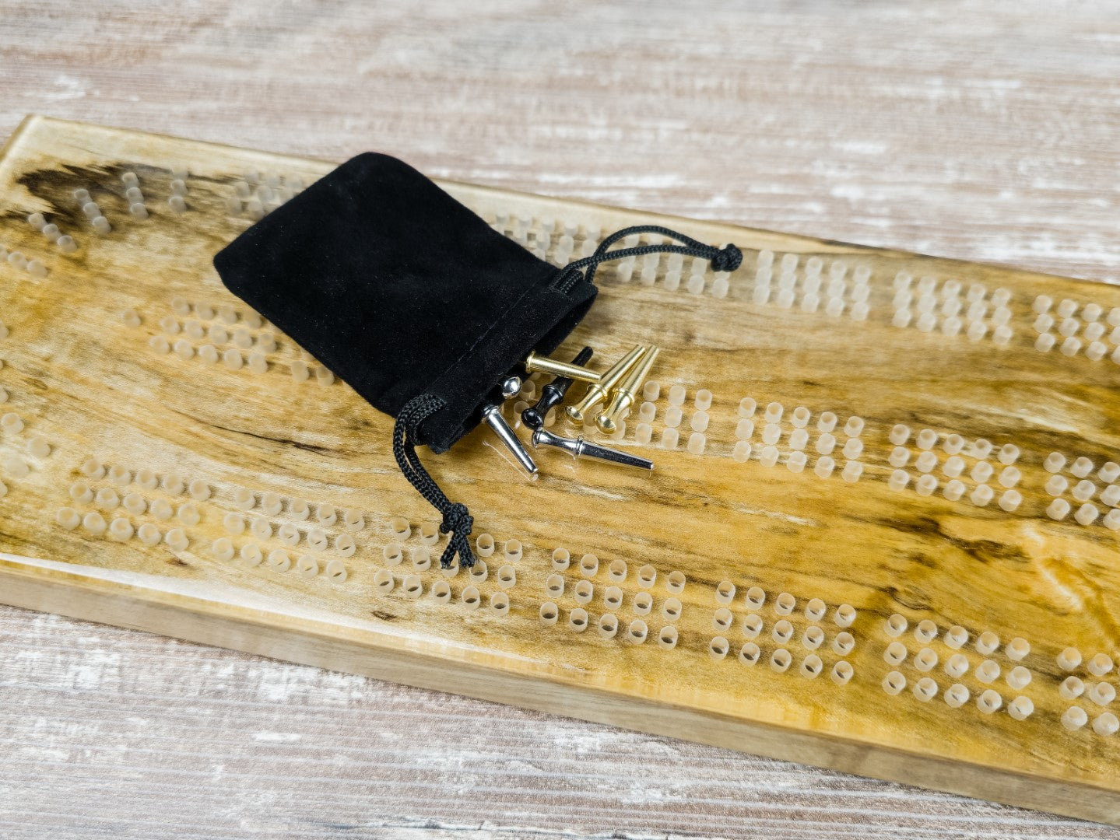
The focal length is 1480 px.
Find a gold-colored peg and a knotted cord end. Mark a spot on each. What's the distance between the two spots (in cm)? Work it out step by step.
Gold-colored peg: at (626, 393), depth: about 38.7 cm
Knotted cord end: at (426, 483), depth: about 36.3 cm
Difference across the image: about 5.5 cm
Depth difference = 38.7 - 36.3 = 2.4 cm
Straight-line distance = sqrt(difference across the image^2 + depth difference^2) = sqrt(5.5^2 + 2.4^2) = 6.0 cm
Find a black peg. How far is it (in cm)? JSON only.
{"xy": [552, 393], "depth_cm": 38.4}
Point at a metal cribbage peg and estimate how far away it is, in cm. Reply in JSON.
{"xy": [589, 449], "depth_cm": 37.9}
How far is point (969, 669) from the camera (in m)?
0.356
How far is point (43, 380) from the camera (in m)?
0.389
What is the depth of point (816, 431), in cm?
39.4
